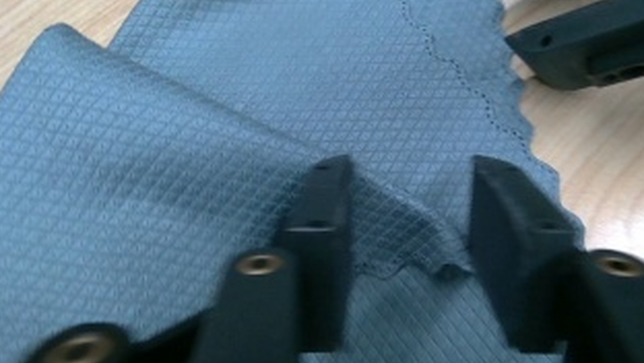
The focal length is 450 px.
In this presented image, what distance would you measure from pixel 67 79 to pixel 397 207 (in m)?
0.081

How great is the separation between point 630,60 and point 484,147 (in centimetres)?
4.0

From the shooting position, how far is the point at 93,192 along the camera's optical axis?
0.109 meters

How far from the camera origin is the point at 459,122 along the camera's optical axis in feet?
0.396

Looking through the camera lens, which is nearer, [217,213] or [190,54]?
[217,213]

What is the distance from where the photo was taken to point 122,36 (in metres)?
0.141

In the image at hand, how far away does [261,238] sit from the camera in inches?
3.76

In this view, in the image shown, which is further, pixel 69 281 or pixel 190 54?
pixel 190 54

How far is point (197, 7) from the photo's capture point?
0.140 metres

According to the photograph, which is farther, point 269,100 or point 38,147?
point 269,100

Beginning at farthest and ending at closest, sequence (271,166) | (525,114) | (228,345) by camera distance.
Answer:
1. (525,114)
2. (271,166)
3. (228,345)

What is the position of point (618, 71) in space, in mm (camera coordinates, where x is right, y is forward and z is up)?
(69, 96, 26)

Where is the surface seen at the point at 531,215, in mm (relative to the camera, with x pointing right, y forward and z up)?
(35, 71, -6)

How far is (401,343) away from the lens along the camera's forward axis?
10.7 centimetres

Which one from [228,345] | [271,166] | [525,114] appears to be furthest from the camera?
[525,114]

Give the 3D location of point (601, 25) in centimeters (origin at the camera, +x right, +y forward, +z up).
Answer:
(6.1, 9.1, 3.4)

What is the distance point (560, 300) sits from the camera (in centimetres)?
6.8

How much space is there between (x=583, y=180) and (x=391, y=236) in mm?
58

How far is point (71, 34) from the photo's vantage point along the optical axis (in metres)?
0.115

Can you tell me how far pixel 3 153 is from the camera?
10.9cm

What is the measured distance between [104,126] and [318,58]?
60 millimetres
